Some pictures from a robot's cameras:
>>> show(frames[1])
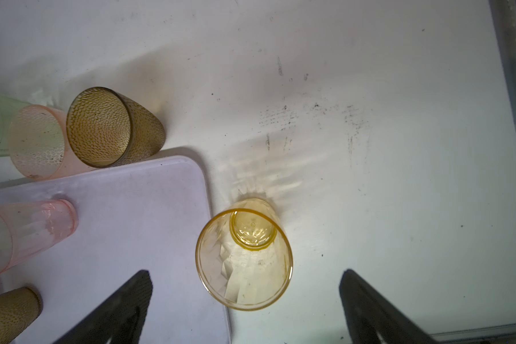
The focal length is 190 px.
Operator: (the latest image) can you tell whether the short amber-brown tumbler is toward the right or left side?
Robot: Left.
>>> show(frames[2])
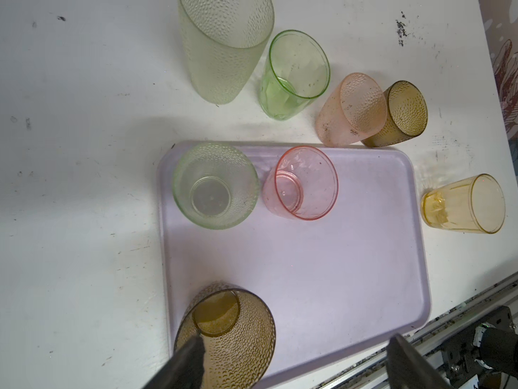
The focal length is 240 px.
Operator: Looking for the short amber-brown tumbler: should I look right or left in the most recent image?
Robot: Right.
